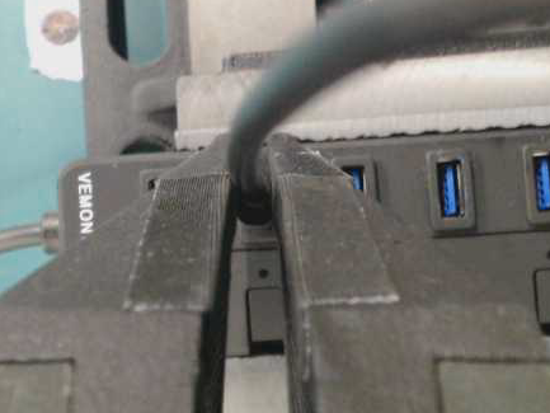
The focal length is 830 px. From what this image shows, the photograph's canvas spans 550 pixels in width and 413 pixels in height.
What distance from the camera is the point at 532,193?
0.179 meters

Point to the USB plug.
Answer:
(250,187)

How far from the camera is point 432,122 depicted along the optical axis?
7.19 inches

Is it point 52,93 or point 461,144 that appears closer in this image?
point 461,144

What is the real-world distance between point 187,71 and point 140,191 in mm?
54

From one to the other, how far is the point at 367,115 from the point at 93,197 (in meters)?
0.063

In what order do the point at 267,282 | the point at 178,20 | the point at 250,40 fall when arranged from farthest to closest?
the point at 178,20, the point at 250,40, the point at 267,282

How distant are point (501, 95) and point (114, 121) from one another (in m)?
0.104

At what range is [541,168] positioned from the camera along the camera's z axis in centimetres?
18.2

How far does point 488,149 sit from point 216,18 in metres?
0.076

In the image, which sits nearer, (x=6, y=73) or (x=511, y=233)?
(x=511, y=233)

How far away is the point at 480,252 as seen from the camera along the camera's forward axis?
0.591 feet

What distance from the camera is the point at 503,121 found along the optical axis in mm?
183

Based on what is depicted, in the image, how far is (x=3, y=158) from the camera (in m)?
0.238

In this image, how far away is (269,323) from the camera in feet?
0.594

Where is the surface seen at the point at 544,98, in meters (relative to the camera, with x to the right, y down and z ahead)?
(0.059, -0.024, 0.182)

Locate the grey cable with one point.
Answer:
[388,26]

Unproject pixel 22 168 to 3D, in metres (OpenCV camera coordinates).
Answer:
(-0.073, -0.011, 0.237)

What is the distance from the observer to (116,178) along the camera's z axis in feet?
0.588
